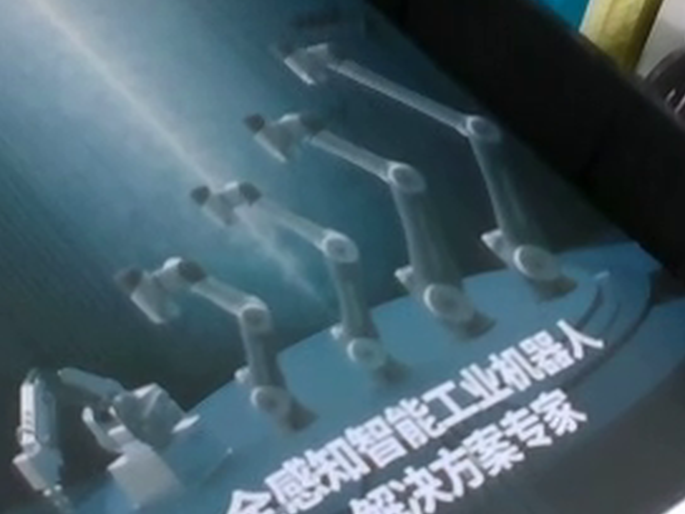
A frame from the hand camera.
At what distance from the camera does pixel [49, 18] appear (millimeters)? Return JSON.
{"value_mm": 432}
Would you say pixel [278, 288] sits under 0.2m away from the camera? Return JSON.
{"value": false}
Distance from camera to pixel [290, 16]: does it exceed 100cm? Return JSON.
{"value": false}
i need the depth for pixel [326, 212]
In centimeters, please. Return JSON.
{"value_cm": 40.7}
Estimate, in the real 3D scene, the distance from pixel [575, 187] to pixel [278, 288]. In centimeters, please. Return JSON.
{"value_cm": 11.9}
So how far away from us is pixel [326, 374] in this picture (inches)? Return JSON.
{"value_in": 14.3}
